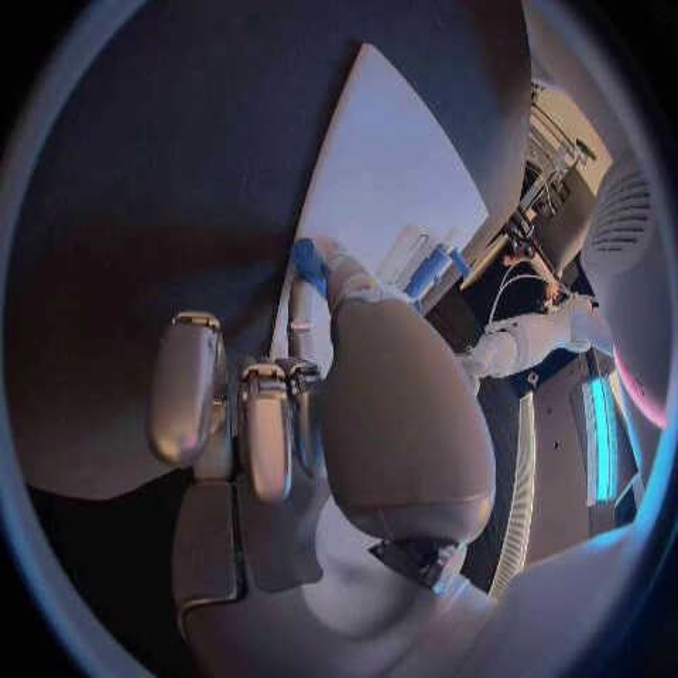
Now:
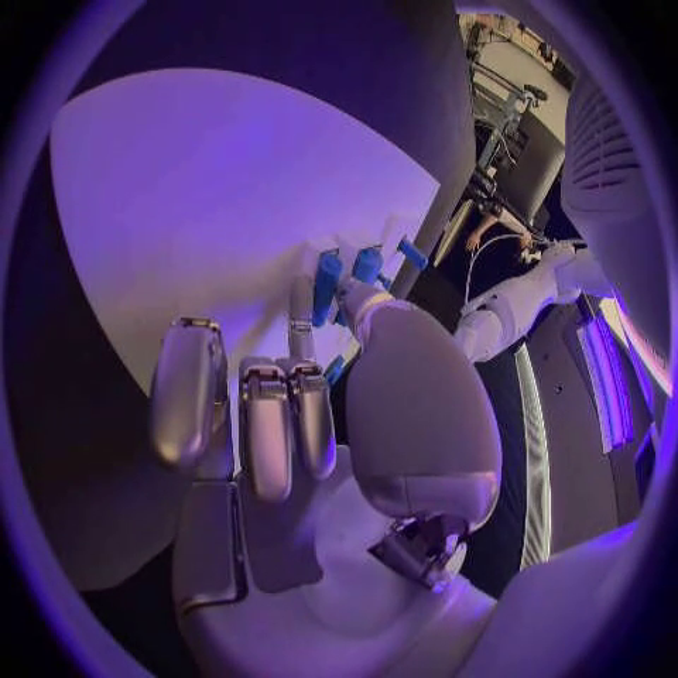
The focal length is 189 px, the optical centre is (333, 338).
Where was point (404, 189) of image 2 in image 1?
[467, 209]
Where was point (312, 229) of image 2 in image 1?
[418, 213]
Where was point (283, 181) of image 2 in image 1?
[420, 175]
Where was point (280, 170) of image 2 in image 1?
[422, 168]
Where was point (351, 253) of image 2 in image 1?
[434, 240]
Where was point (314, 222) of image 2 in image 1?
[420, 209]
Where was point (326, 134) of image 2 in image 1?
[446, 158]
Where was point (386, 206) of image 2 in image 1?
[454, 217]
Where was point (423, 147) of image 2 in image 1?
[486, 181]
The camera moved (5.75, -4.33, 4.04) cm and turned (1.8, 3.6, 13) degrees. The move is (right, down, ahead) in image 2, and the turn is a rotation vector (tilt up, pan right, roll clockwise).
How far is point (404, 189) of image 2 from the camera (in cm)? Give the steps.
Match in image 1: (467, 209)
Lens distortion: too large to triangulate
Depth by eye: about 16.7 cm
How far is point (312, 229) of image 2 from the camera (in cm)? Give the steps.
Match in image 1: (418, 213)
Lens distortion: too large to triangulate
Depth by eye: about 11.1 cm
